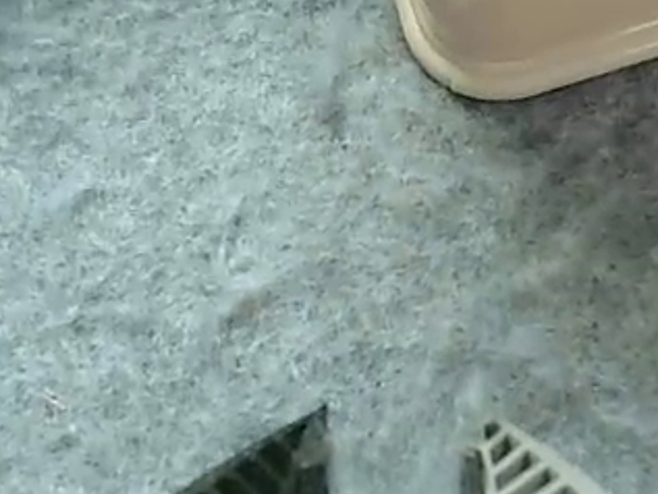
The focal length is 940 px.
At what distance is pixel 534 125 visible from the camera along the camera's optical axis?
16.5cm

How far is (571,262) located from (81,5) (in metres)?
0.11

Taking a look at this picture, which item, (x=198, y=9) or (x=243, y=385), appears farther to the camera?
(x=198, y=9)

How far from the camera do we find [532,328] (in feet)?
0.50

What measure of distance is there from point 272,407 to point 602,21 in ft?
0.28

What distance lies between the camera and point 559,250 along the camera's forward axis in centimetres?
15.7

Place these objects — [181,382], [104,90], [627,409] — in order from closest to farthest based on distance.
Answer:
[627,409], [181,382], [104,90]

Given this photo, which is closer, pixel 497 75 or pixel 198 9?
pixel 497 75

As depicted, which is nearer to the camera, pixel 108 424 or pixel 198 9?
pixel 108 424

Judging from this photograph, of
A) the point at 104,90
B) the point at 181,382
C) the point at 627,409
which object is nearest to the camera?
the point at 627,409

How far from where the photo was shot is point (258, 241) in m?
0.17

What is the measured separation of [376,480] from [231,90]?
0.08m

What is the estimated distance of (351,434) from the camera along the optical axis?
15.6cm

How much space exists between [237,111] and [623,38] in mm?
72

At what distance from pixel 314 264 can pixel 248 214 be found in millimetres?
17

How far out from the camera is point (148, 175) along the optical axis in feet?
0.60

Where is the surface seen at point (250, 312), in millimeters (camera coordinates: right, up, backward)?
(-14, -12, -167)

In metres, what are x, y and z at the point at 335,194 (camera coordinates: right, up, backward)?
(0.001, 0.010, -0.171)

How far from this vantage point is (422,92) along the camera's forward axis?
17.3cm

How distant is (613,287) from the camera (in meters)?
0.15

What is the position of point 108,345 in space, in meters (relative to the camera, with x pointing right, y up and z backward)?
(-0.040, -0.018, -0.172)

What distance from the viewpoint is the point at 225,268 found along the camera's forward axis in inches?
6.74

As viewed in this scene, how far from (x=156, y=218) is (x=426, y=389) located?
6.1 centimetres
